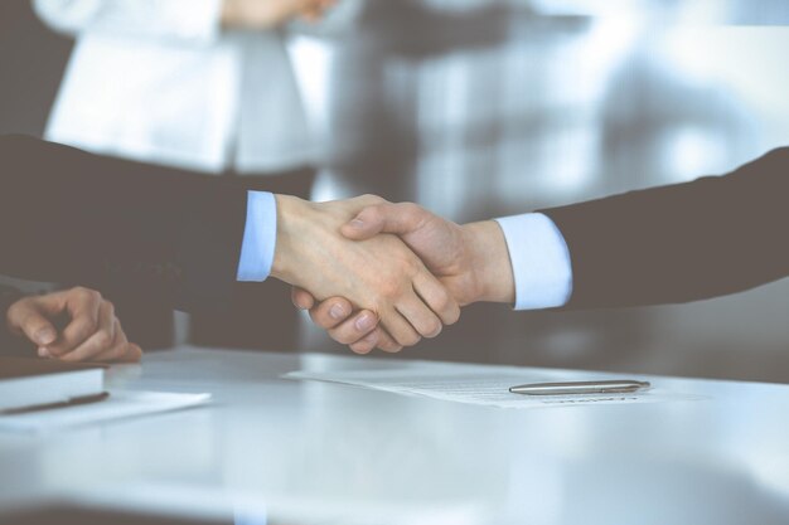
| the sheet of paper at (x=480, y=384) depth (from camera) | 1.2 m |
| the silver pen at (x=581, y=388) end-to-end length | 0.1 m |
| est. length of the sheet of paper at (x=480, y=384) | 0.4 m |
